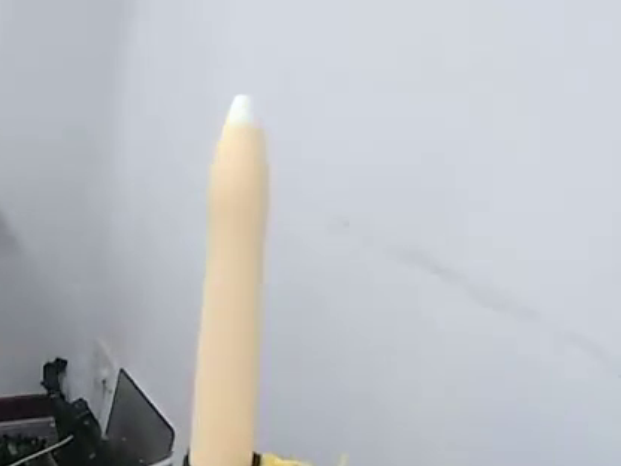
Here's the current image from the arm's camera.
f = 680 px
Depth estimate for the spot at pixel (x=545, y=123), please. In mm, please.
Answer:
752 mm
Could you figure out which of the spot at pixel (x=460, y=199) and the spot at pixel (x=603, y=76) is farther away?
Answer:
The spot at pixel (x=460, y=199)
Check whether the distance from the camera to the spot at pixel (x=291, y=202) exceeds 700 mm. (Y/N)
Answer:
Y
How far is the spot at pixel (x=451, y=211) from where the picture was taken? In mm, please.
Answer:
834 mm
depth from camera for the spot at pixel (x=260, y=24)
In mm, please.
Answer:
1106 mm
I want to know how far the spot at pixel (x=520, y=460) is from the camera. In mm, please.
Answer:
765 mm
